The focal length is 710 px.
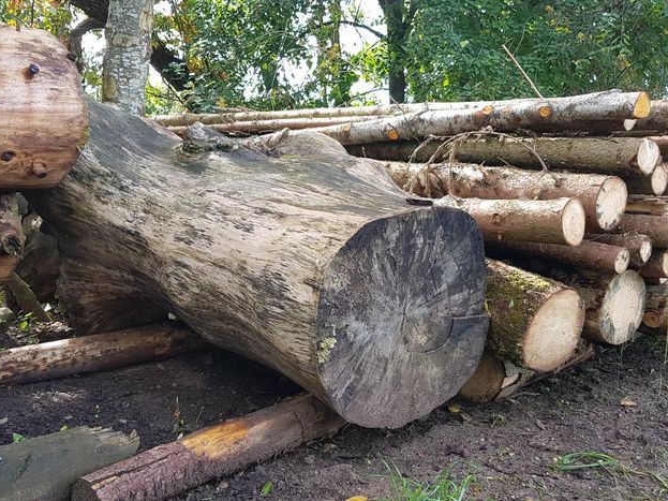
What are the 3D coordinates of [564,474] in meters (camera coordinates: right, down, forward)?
(0.89, 0.87, 2.77)

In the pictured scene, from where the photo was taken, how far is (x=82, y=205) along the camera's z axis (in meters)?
3.59

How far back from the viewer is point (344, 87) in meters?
9.93

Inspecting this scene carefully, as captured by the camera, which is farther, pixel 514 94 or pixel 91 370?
pixel 514 94

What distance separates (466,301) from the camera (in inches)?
117

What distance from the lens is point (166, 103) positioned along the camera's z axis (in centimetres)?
1229

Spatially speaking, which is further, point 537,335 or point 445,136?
point 445,136

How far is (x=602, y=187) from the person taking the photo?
3.52 metres

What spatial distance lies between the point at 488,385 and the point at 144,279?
5.82ft

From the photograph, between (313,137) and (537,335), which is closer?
(537,335)

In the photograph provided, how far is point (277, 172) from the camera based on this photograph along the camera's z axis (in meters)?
3.30

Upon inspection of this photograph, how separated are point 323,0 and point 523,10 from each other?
2.71 meters

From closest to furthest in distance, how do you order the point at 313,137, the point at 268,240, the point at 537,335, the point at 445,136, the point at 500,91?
the point at 268,240 → the point at 537,335 → the point at 313,137 → the point at 445,136 → the point at 500,91

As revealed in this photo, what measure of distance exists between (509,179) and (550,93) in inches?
217

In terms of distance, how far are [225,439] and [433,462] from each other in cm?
84

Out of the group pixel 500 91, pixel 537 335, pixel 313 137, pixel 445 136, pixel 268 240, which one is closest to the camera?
pixel 268 240

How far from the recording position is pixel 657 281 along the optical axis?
13.0 feet

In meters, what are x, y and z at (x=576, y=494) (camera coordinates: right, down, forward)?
(0.88, 0.89, 2.60)

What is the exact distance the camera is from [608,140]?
3.86 meters

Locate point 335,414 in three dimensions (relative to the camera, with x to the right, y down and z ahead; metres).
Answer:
(0.00, 0.71, 3.04)

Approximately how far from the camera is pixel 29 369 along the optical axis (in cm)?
346

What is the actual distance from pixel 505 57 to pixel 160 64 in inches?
218

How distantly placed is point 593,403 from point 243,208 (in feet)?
6.62
